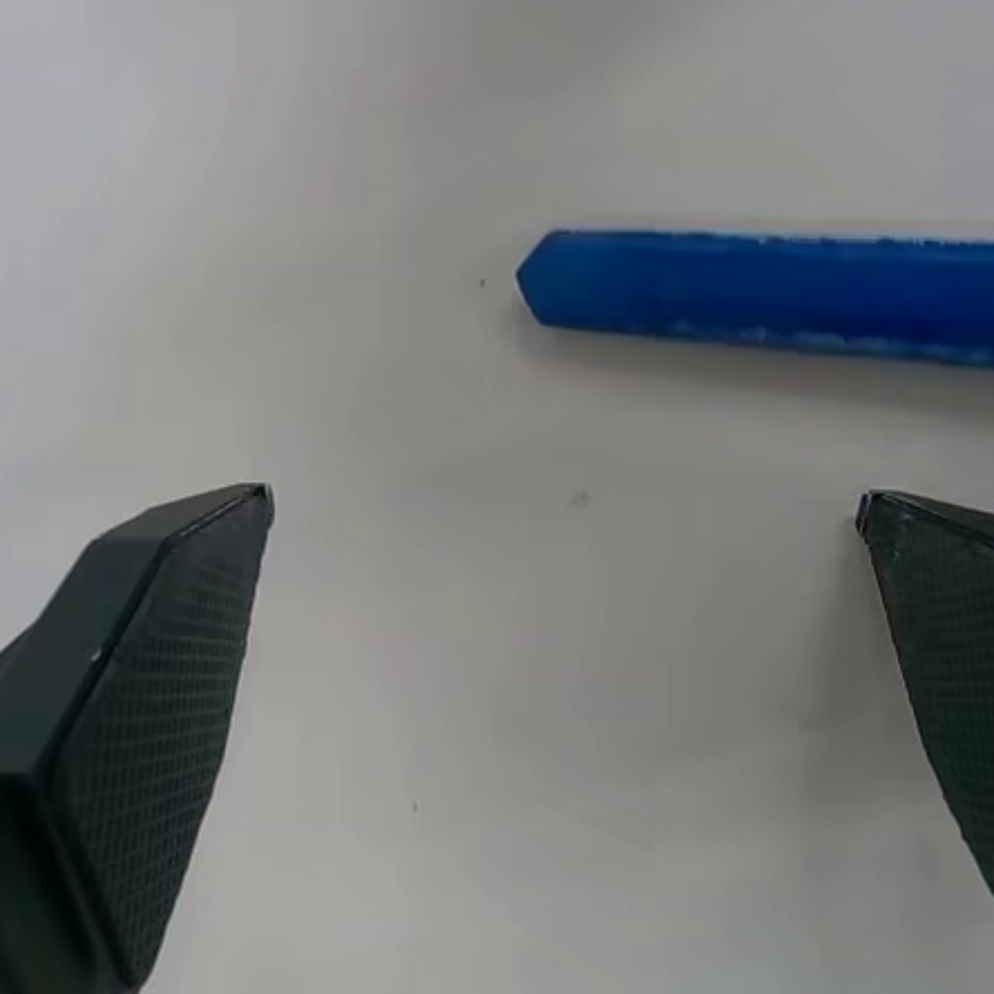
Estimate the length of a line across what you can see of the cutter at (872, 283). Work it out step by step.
True span ≈ 1.3 cm
Edges: (870, 353), (874, 239)
Span in pixels = √((874 − 870)² + (353 − 239)²) = 114 px
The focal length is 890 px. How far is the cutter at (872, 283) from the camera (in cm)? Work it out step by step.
Depth = focal length × true span ÷ span in pixels = 890 × 1.3 ÷ 114 = 10.1 cm
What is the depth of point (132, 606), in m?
0.067
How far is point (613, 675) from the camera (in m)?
0.105
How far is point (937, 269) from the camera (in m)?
0.097
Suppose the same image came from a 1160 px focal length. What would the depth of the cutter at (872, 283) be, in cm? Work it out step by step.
Depth = focal length × true span ÷ span in pixels = 1160 × 1.3 ÷ 114 = 13.2 cm
